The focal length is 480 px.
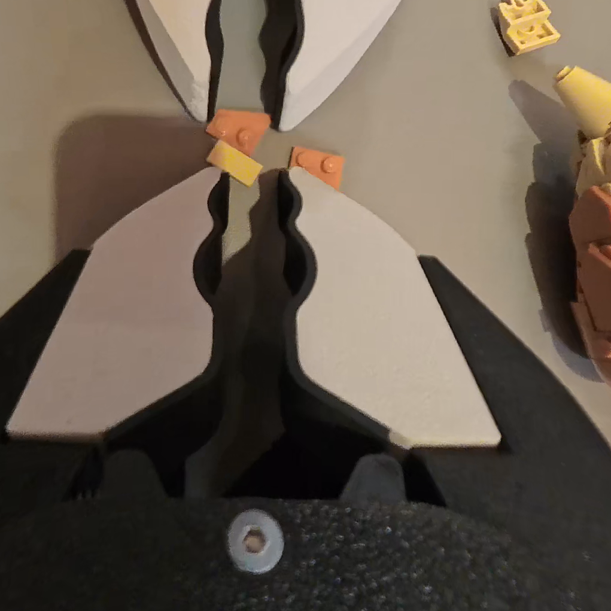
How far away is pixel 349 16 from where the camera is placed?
10.7cm

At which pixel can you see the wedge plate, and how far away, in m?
(238, 125), 0.139 m

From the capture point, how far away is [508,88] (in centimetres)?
16.0

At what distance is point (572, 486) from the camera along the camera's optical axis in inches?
2.74

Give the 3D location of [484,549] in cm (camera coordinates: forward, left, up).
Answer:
(5.9, -1.7, -2.3)

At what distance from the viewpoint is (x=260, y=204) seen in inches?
5.68

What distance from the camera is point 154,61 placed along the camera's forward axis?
0.439 ft

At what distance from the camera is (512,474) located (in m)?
0.070

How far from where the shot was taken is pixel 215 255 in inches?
4.04

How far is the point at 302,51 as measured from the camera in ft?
0.370

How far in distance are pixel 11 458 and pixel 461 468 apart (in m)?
0.057

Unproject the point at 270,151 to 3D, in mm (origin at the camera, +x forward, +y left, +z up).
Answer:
(144, 12, 50)

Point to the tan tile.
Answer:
(234,163)
